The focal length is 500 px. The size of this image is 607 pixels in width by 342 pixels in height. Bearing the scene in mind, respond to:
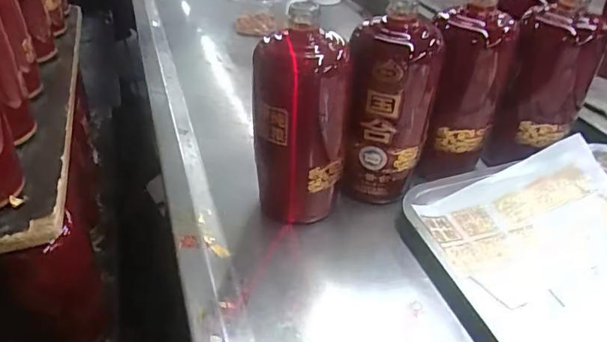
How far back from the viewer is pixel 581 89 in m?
0.522

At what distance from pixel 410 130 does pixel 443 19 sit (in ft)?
0.456

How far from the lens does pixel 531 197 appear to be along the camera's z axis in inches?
19.81

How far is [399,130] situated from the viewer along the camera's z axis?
1.462ft

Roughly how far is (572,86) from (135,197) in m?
0.824

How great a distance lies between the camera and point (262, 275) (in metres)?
0.418

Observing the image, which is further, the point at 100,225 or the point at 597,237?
the point at 100,225

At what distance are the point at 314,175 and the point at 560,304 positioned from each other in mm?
223

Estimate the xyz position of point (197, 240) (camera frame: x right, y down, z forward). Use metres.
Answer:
(-0.094, 0.062, 0.438)

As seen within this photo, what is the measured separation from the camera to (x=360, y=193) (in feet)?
1.619

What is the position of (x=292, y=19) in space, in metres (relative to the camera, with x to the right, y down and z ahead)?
(-0.009, -0.120, 0.399)

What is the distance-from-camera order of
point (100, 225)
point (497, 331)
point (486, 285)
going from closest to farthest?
point (497, 331)
point (486, 285)
point (100, 225)

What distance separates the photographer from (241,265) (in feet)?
1.409

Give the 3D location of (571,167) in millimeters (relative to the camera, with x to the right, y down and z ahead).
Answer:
(273, -3, 520)

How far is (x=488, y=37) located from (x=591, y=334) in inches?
10.38

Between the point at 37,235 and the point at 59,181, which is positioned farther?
the point at 59,181

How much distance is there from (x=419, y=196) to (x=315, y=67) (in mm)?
170

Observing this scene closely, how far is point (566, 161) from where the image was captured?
0.523 m

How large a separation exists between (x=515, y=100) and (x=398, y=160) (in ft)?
0.539

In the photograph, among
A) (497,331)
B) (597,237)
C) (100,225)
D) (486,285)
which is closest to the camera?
(497,331)

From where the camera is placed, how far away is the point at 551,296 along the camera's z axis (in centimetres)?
41.0

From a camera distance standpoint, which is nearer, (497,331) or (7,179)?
(497,331)

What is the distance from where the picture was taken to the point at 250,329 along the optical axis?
0.373 metres
